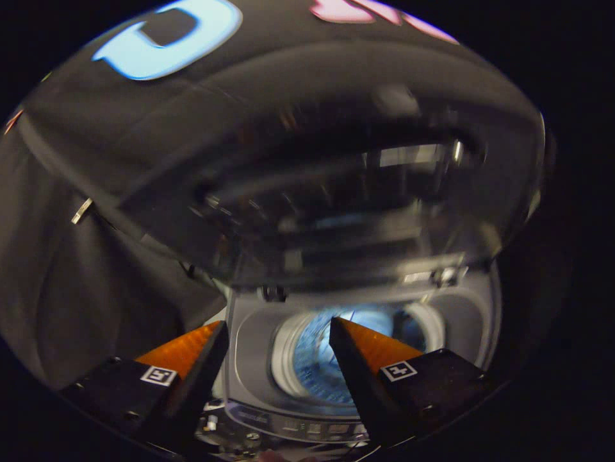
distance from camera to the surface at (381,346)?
About 99 mm
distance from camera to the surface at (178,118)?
About 325 mm
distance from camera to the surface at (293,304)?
About 287 mm
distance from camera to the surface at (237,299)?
About 292 mm
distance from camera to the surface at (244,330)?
About 267 mm
